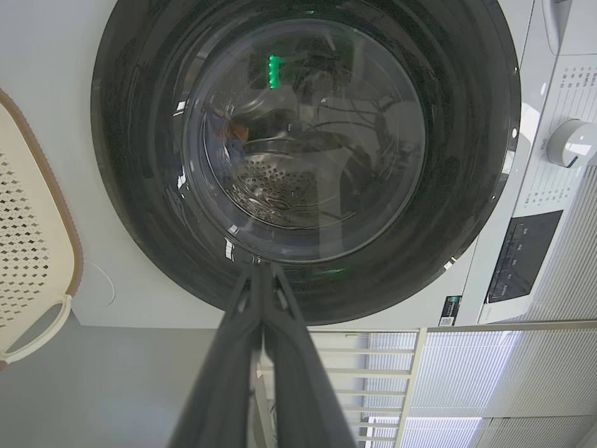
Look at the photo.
<question>Identify the one closer to the camera: the surface at (395, 268) or the surface at (211, 87).
(A) the surface at (211, 87)
(B) the surface at (395, 268)</question>
<answer>A</answer>
<question>Tell me if the surface at (27, 195) is beyond 50 centimeters from the camera.
(A) No
(B) Yes</question>
<answer>A</answer>
<question>Tell me if the surface at (453, 70) is farther away than the surface at (73, 336).
(A) Yes
(B) No</question>
<answer>B</answer>
<question>Tell me the distance between the camera and the surface at (237, 206).
(A) 41 centimeters
(B) 21 centimeters</question>
<answer>A</answer>
<question>What depth does the camera see the surface at (460, 208) at?
(A) 36 centimeters
(B) 18 centimeters</question>
<answer>A</answer>
